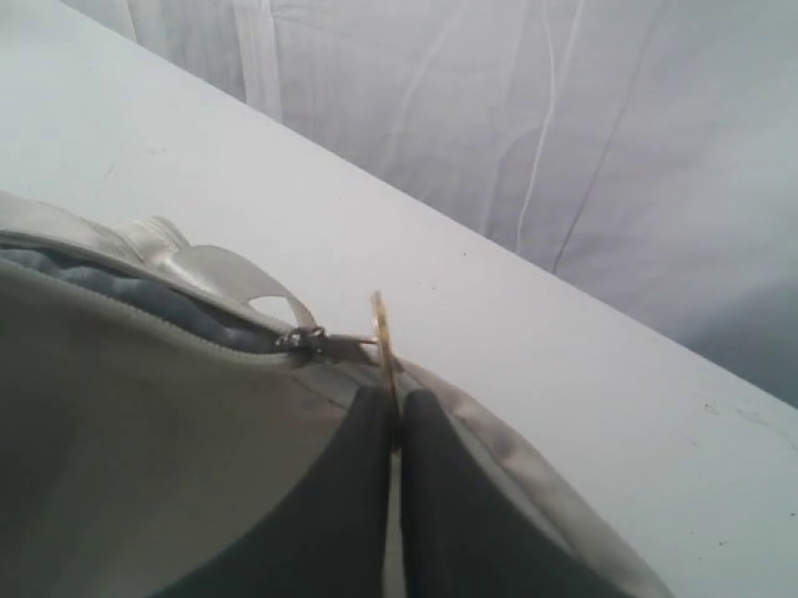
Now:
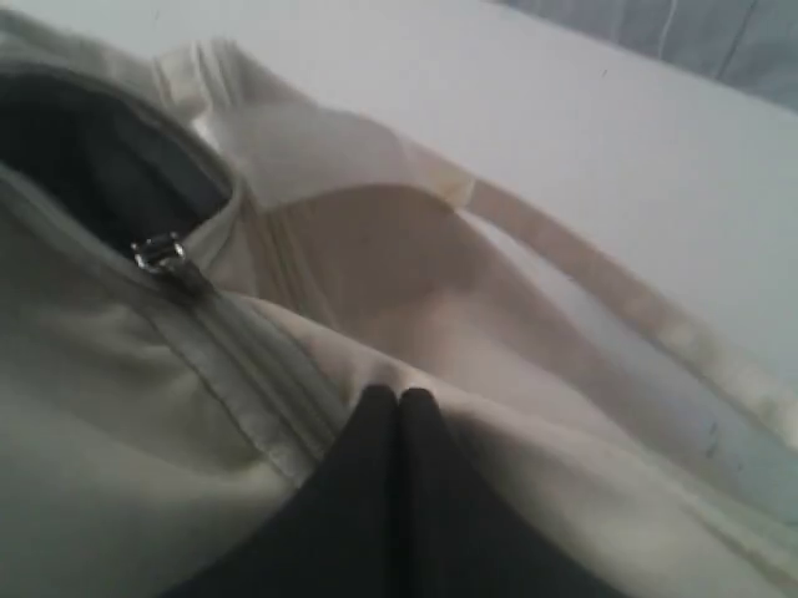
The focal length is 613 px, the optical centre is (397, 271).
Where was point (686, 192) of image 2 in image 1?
[502, 372]
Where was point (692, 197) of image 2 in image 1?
[505, 376]
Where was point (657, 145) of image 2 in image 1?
[487, 332]
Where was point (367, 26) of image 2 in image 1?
[282, 210]
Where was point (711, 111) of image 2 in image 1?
[527, 308]
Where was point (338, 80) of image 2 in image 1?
[254, 254]
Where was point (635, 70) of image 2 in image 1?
[479, 270]
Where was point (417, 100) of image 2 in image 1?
[314, 277]
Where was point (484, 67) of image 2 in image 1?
[369, 255]
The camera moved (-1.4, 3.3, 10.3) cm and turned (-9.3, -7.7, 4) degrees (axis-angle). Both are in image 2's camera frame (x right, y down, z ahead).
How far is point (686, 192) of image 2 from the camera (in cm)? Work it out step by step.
Match in image 1: (502, 372)
Lens distortion: small
Corrected for the turn = (502, 372) rotated by (9.3, 7.7, -4) degrees = (591, 263)
Disparity in x = 591 - 686 = -95 px
Pixels from centre = 591 - 397 = 194 px
Depth = (focal length × move right - pixels from centre × move ahead) / disparity = (613 × (-1.4) - 194 × 10.3) / (-95) = (-858.2 - 1998.2) / (-95) = -2856.4 / (-95) = 30.1 cm
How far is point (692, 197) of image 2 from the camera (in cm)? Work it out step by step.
Match in image 1: (505, 376)
Lens distortion: small
Corrected for the turn = (505, 376) rotated by (9.3, 7.7, -4) degrees = (594, 266)
Disparity in x = 594 - 692 = -98 px
Pixels from centre = 594 - 397 = 197 px
Depth = (focal length × move right - pixels from centre × move ahead) / disparity = (613 × (-1.4) - 197 × 10.3) / (-98) = (-858.2 - 2029.1) / (-98) = -2887.3 / (-98) = 29.5 cm
